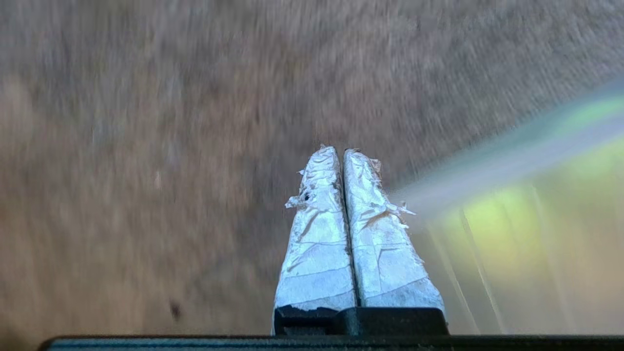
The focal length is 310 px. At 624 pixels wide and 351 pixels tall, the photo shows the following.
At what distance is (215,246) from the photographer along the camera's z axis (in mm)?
283

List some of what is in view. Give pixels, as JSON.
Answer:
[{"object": "blurred clear box", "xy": [536, 161]}]

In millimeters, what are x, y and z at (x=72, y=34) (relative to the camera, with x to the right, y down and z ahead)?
(-184, -109, 237)

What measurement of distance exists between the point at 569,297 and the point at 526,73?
17.8 centimetres

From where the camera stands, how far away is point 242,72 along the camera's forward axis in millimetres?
229

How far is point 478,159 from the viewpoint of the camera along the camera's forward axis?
0.224 m

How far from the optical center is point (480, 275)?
0.830 ft

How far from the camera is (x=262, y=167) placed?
0.252m

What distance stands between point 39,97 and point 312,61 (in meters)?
0.230

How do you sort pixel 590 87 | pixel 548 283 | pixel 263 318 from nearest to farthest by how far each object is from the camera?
pixel 590 87 < pixel 548 283 < pixel 263 318

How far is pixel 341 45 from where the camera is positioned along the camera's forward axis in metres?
0.214

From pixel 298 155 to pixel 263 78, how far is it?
0.063m

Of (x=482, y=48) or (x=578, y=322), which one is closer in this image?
(x=482, y=48)

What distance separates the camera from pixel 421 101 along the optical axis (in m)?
0.219

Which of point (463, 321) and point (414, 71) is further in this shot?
point (463, 321)

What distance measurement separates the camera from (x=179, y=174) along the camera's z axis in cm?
26.4

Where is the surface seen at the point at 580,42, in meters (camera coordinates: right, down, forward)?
(0.168, -0.085, 0.195)

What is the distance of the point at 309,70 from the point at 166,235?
7.67 inches
